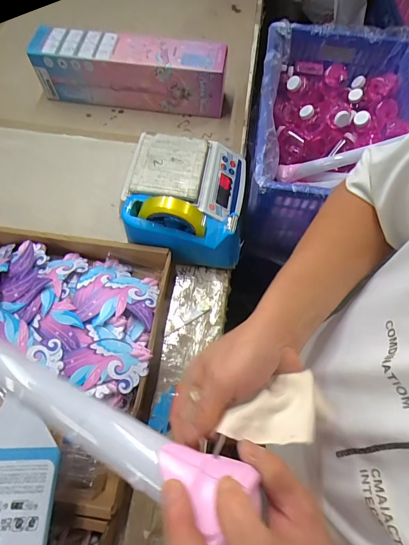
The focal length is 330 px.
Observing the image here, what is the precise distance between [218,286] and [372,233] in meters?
0.317

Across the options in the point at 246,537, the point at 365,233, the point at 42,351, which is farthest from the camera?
the point at 42,351

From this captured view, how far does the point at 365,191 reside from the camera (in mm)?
301

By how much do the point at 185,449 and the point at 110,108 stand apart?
2.608 ft

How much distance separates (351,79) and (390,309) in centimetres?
82.7

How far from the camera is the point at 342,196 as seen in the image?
31.8 centimetres

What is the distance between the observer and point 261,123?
24.94 inches

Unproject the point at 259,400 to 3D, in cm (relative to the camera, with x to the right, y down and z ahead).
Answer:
(4.0, 9.3, 23.7)

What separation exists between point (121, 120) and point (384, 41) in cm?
66.3

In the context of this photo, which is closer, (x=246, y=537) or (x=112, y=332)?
(x=246, y=537)

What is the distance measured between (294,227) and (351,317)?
43.4 centimetres

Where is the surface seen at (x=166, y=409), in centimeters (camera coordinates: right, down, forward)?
(-5.9, 21.0, 50.1)

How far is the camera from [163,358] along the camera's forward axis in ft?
1.738

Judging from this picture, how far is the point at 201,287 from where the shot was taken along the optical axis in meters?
0.586

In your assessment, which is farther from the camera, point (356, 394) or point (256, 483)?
point (356, 394)

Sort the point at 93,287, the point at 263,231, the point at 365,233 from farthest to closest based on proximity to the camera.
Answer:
the point at 263,231, the point at 93,287, the point at 365,233

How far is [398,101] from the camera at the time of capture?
2.620 ft

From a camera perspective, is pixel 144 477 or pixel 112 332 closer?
pixel 144 477

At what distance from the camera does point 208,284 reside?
0.587 metres

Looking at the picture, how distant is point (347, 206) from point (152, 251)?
1.108 feet

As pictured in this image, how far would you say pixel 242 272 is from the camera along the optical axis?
94.4cm

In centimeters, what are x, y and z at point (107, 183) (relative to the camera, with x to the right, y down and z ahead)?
(-20.2, -18.7, 68.3)

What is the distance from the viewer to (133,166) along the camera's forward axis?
61.4 centimetres
